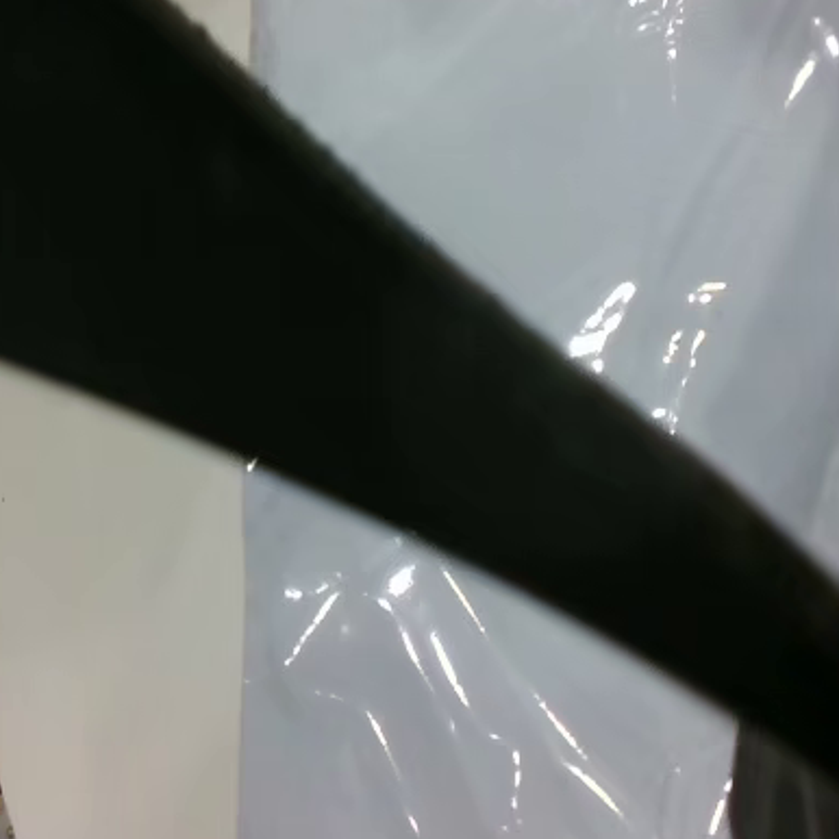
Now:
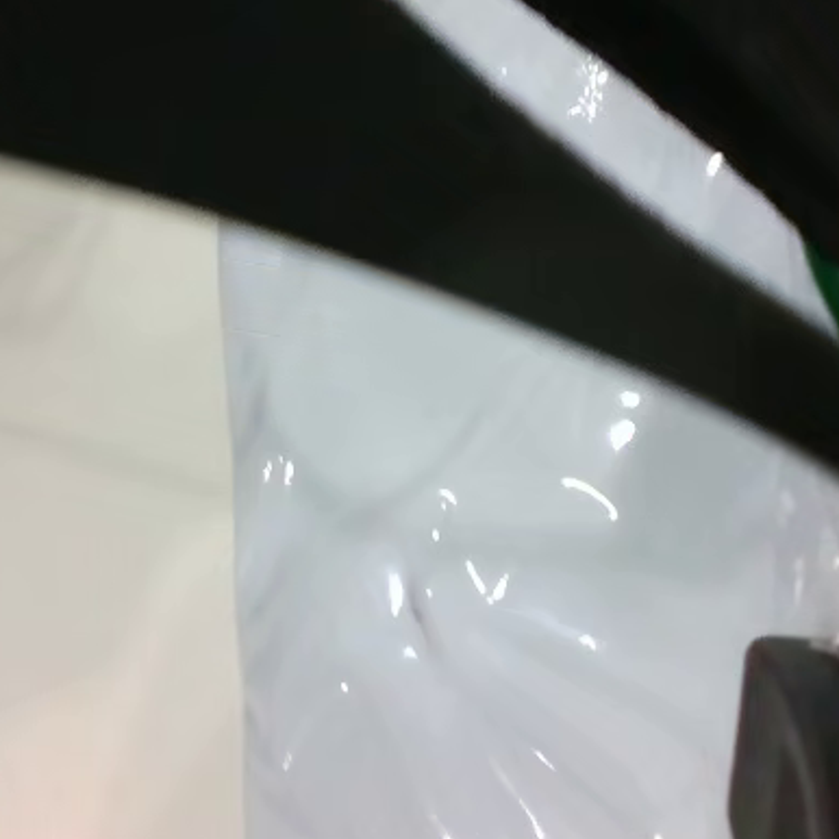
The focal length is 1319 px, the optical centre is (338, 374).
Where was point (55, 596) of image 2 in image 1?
[76, 527]
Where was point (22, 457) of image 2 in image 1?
[43, 380]
